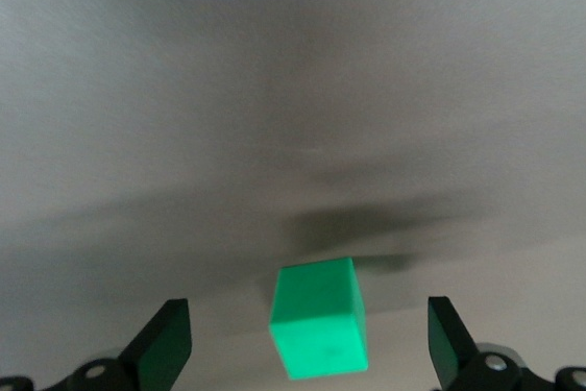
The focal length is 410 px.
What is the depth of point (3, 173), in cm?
16.7
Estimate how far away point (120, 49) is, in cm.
14.4
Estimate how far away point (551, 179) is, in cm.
16.7
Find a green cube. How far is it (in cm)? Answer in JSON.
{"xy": [318, 316], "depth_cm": 16.0}
